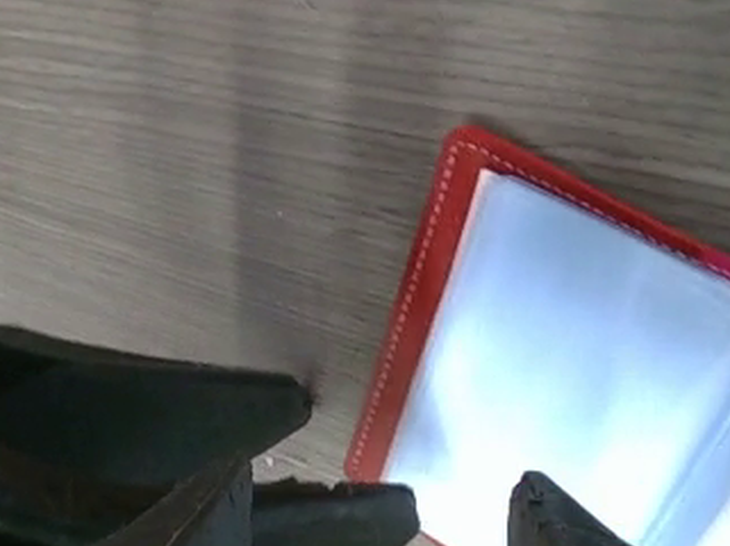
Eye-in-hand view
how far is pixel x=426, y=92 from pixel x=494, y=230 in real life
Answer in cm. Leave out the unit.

3.5

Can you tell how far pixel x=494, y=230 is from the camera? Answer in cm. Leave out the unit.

18.3

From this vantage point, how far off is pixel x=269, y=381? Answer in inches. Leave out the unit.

9.2

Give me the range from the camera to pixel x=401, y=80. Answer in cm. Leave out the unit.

19.9

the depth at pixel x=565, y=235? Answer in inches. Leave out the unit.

6.9

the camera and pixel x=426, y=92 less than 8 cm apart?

no

